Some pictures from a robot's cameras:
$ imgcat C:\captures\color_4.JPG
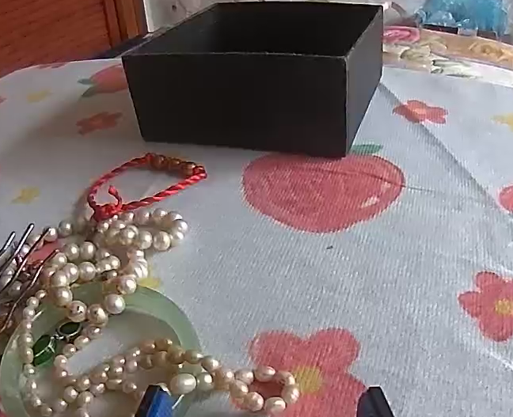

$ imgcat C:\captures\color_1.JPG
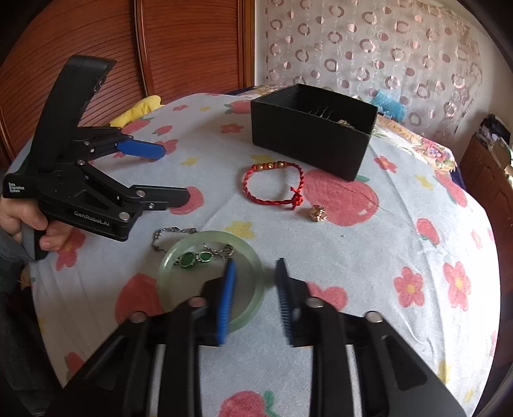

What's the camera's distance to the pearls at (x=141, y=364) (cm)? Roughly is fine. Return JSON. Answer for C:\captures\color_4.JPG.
{"result_cm": 15}
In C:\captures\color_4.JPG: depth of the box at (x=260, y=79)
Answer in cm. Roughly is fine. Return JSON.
{"result_cm": 24}
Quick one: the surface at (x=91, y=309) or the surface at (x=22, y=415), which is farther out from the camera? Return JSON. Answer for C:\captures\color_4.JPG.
{"result": "surface at (x=91, y=309)"}
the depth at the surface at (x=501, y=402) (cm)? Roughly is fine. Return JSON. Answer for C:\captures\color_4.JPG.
{"result_cm": 13}
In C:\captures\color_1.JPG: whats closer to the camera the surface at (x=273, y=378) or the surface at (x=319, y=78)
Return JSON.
{"result": "surface at (x=273, y=378)"}
